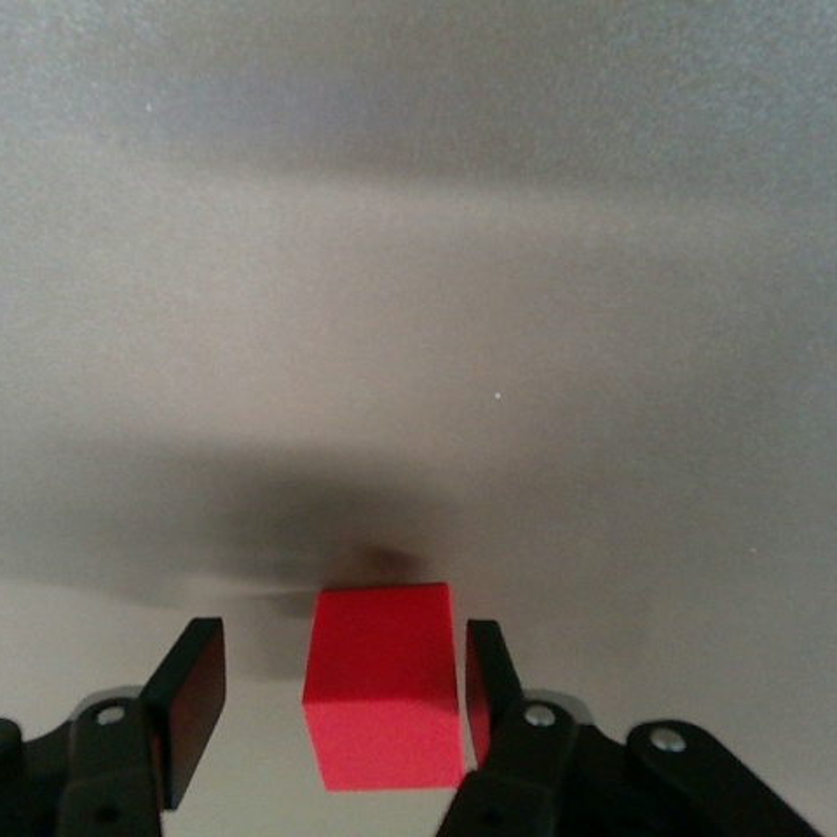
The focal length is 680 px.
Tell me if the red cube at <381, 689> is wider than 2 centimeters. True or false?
True.
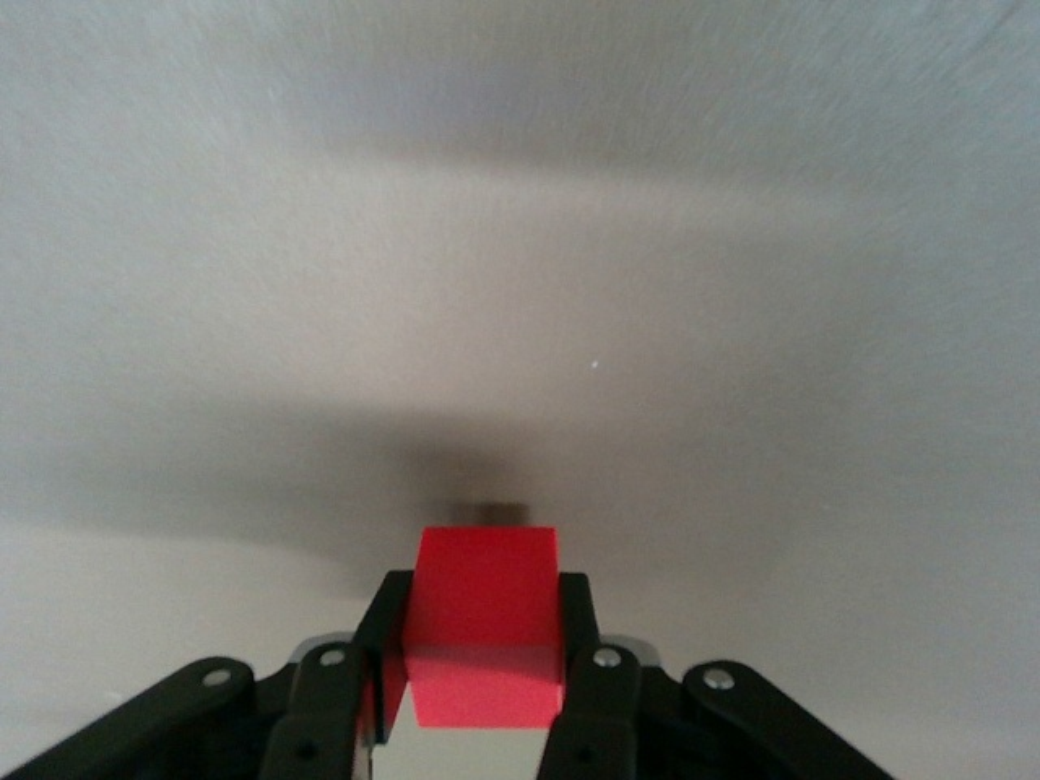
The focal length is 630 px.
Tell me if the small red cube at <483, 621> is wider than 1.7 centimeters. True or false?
True.
